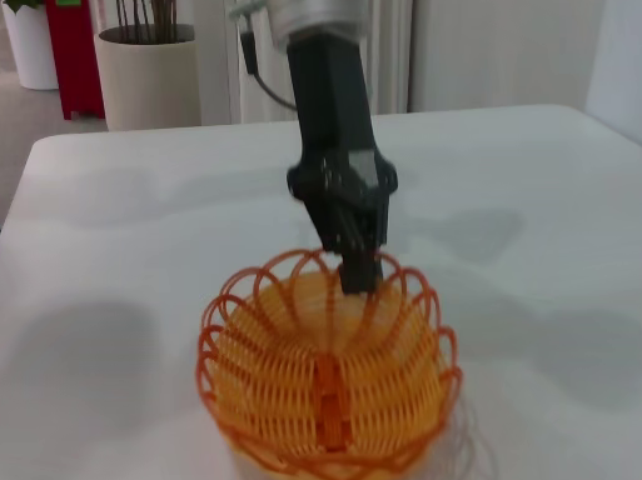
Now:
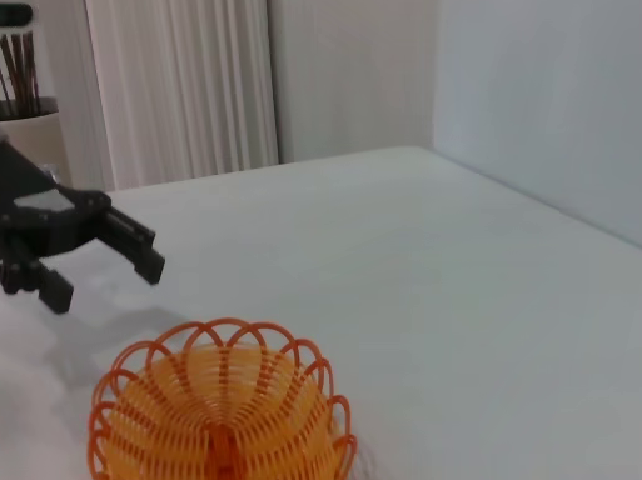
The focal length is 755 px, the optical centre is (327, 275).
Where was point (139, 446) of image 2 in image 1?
[246, 370]
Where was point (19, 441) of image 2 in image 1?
[134, 348]
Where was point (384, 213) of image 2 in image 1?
[519, 166]
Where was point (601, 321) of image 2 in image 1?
out of view
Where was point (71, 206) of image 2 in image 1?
moved
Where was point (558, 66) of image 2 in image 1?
out of view
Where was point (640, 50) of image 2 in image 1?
out of view
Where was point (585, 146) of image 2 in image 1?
out of view
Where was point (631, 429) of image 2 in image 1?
out of view
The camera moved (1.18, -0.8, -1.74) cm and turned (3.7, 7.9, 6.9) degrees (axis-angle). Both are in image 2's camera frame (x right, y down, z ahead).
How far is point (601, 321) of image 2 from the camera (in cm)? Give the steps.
Match in image 1: out of view, so can't triangulate
Depth ≈ 51.6 cm
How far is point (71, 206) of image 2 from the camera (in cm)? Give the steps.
Match in image 1: it moved, so can't triangulate
Depth ≈ 45.0 cm
